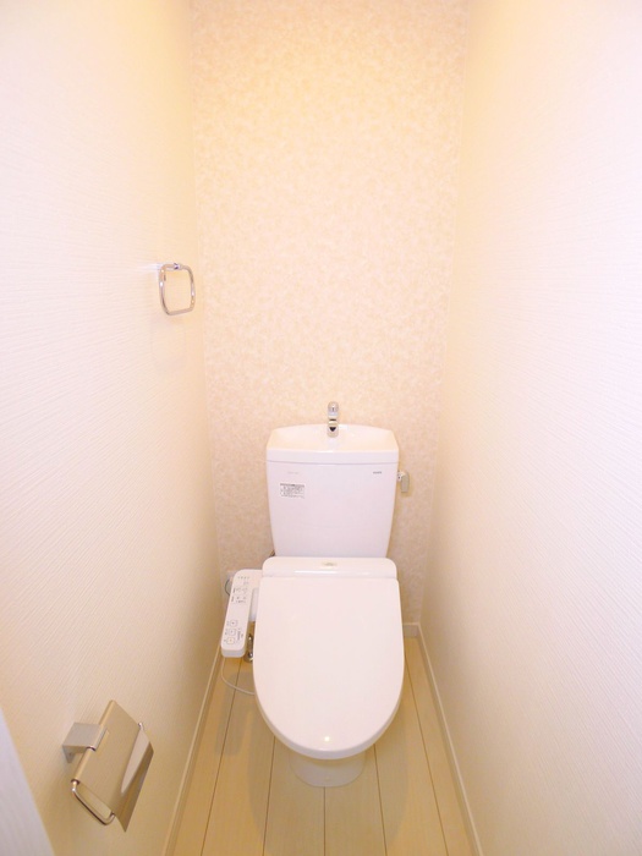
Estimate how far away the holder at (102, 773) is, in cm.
86.5
